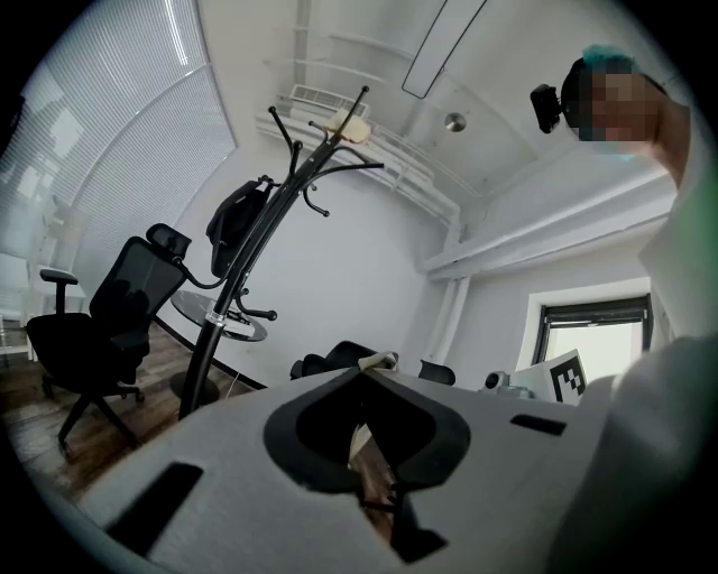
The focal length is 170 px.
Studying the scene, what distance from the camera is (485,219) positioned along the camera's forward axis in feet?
5.403

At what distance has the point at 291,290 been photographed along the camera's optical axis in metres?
1.703

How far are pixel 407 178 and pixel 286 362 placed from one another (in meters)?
2.416

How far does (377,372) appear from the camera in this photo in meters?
0.099

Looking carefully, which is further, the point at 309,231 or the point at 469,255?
the point at 309,231

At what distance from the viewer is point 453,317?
1514mm

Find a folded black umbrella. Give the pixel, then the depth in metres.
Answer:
[239, 224], 0.418 metres

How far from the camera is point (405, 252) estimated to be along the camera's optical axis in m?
2.028

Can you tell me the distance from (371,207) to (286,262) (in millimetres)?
1232

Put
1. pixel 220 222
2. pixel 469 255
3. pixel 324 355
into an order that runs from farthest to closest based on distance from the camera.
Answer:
pixel 324 355 → pixel 469 255 → pixel 220 222

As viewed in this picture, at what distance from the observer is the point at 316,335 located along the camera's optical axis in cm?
169.1

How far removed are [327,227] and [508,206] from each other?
6.679 feet

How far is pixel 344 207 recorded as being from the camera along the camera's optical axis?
1.963 meters

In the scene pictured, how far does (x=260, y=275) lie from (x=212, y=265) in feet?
4.989

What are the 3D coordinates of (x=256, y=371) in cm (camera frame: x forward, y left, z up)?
(151.8, 108.3, -92.0)

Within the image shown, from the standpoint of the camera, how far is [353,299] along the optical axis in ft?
5.971

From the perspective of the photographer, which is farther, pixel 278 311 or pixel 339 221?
pixel 339 221

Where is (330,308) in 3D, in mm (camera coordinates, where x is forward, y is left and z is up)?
(1756, 299, -253)
